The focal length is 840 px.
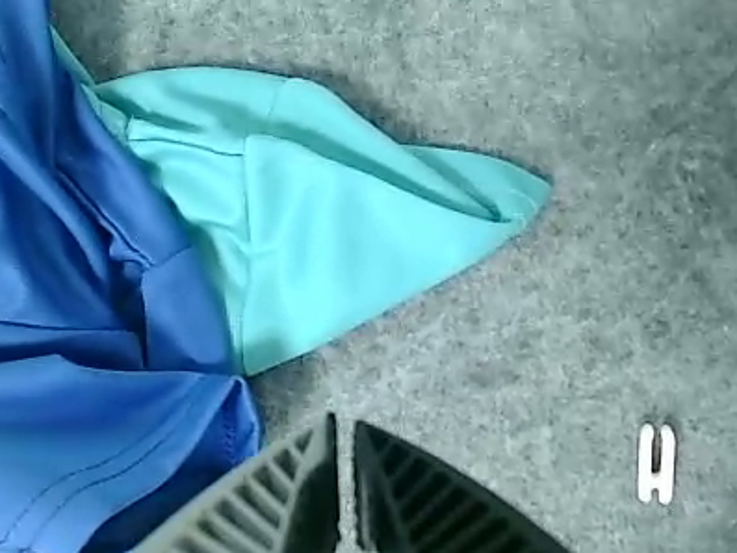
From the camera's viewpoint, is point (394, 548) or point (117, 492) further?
point (117, 492)

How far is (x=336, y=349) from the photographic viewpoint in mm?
261

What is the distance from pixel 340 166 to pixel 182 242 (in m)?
0.052

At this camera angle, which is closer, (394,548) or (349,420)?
(394,548)

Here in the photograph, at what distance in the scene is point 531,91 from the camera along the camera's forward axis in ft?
0.813

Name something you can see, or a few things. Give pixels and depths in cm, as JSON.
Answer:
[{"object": "crumpled blue shirt", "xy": [0, 329], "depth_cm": 22.5}, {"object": "teal shirt", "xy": [316, 218], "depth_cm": 24.1}]

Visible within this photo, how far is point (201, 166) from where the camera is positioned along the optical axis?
24.4 centimetres

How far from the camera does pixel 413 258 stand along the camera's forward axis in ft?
0.789

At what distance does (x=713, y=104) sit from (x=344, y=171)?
0.348ft

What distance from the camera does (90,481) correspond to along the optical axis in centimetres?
21.1

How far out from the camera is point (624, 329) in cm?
24.1

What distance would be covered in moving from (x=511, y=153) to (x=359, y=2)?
2.59 inches

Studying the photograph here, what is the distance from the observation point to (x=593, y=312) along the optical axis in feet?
0.797

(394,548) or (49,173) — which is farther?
(49,173)

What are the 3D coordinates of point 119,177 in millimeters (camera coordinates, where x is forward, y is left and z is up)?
(248, 72, 29)

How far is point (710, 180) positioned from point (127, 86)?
0.575 feet

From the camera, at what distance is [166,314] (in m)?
0.247

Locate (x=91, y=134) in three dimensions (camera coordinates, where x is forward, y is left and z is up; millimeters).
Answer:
(251, 81, 41)
